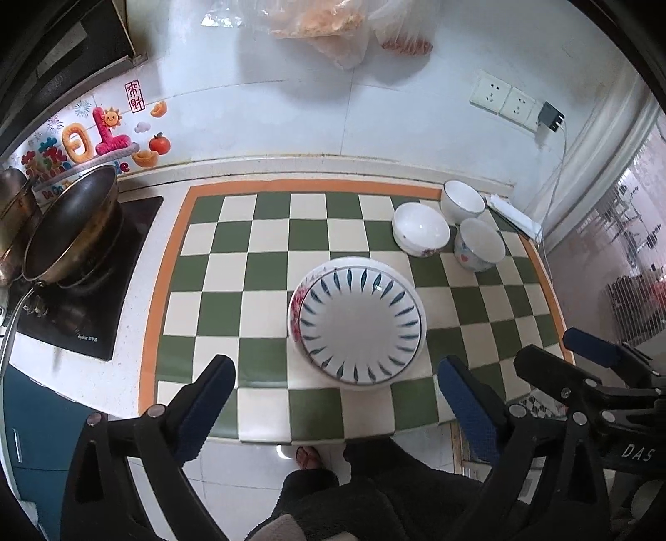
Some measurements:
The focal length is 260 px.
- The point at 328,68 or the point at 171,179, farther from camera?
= point at 171,179
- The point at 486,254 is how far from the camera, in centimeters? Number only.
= 44.1
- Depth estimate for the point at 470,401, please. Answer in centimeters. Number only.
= 8.1
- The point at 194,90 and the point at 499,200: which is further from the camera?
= point at 499,200
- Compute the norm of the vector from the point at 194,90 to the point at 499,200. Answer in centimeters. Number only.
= 80.5
